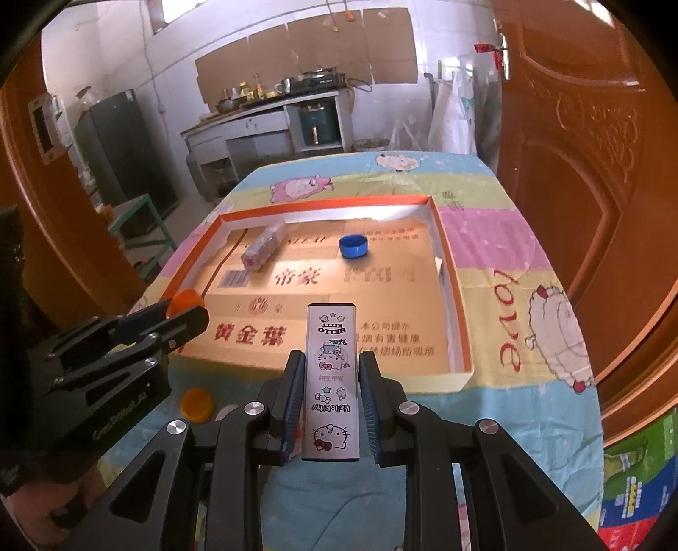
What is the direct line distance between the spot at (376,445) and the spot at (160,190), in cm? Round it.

The distance from the spot at (376,445) to the spot at (160,190) is 302 cm.

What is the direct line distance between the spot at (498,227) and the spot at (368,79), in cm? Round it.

The distance from the spot at (498,227) to the spot at (368,79) is 187 cm.

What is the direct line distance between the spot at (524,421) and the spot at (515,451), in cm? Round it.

The distance from the spot at (524,421) to the spot at (515,451) is 13 cm.

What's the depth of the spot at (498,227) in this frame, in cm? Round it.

The range from the camera to the spot at (498,227) is 28 cm.

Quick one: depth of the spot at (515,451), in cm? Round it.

Relative to the camera, the spot at (515,451) sits at a depth of 5 cm.

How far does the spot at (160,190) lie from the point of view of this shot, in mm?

The spot at (160,190) lies at roughly 2180 mm from the camera.

